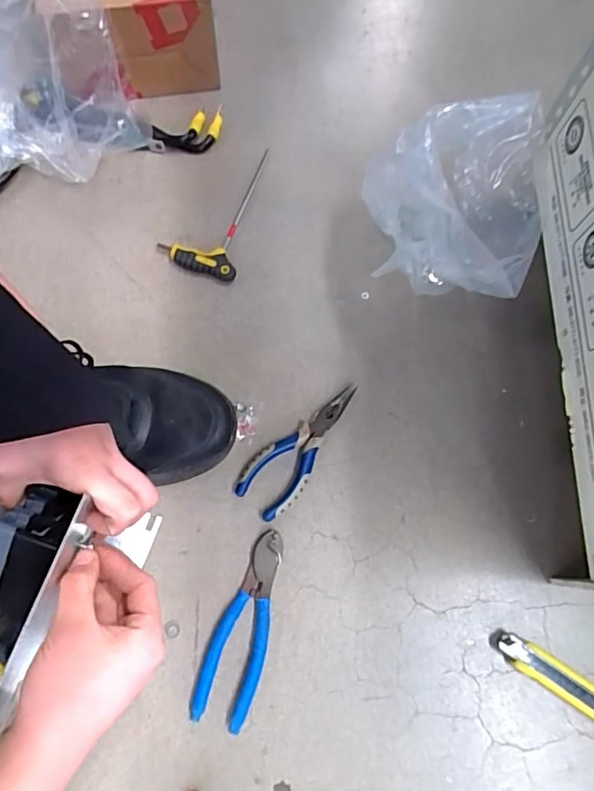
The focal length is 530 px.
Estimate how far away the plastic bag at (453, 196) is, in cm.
52.4
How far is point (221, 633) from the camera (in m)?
0.469
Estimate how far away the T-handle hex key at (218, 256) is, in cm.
59.1
